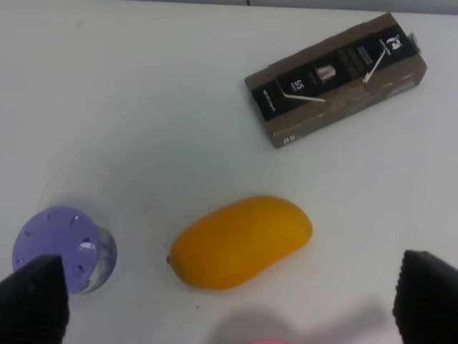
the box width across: 71mm
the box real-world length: 147mm
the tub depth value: 361mm
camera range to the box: 381mm
